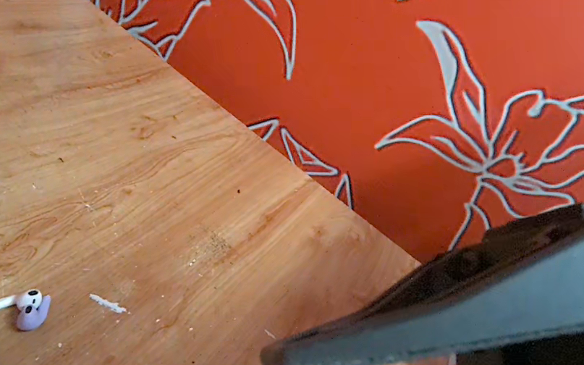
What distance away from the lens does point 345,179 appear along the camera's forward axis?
768 millimetres

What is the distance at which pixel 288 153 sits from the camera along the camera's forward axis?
31.19 inches

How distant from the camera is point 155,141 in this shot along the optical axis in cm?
57.3

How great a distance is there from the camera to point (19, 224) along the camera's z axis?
1.293ft

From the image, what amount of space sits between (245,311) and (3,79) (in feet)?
1.088

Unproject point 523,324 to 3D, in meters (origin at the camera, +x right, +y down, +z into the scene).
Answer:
(0.045, 0.026, 0.089)

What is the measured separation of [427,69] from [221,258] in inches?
15.16

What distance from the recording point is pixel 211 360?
1.248 ft

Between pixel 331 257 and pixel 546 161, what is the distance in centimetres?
32.4

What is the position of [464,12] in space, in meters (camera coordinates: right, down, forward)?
(0.222, -0.197, 0.641)

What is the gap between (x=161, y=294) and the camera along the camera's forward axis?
0.407m

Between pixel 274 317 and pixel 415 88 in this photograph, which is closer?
pixel 274 317

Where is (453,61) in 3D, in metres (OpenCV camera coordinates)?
(0.216, -0.146, 0.661)

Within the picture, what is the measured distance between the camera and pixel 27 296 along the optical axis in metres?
0.331

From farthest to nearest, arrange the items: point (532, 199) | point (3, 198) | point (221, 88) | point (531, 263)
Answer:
point (221, 88) → point (532, 199) → point (3, 198) → point (531, 263)

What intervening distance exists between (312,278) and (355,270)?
7.5 centimetres

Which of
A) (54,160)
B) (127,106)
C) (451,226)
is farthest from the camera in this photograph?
(451,226)

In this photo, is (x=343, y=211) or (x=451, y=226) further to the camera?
(x=451, y=226)

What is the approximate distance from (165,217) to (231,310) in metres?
0.114

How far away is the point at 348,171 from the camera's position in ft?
2.500

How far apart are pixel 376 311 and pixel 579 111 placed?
62.2 centimetres

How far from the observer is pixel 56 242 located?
398 millimetres

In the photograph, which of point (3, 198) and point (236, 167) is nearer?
point (3, 198)
